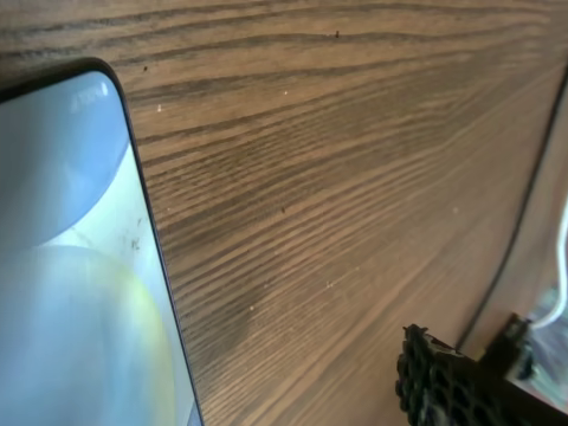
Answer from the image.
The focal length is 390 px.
Prompt: Taking 3 centimetres as the threshold, is the point at column 38, row 108 beyond it from the camera? Return JSON.
Response: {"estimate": true}

Prompt: Taking 10 centimetres as the threshold, is the point at column 516, row 170 beyond it from the camera? Return JSON.
Response: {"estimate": true}

Prompt: Taking 10 centimetres as the threshold, is the point at column 524, row 77 beyond it from the camera? Return JSON.
Response: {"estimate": true}

Prompt: Taking 20 centimetres as the threshold, is the point at column 173, row 149 beyond it from the camera? Return JSON.
Response: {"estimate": false}

Prompt: Taking 10 centimetres as the threshold, is the point at column 457, row 239 beyond it from the camera? Return JSON.
Response: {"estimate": true}

Prompt: Taking 6 centimetres as the threshold, is the point at column 184, row 201 beyond it from the camera? Return JSON.
Response: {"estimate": true}

Prompt: What depth does the camera see the point at column 337, row 65 at (cm)? Return JSON.
Response: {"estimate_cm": 12.6}

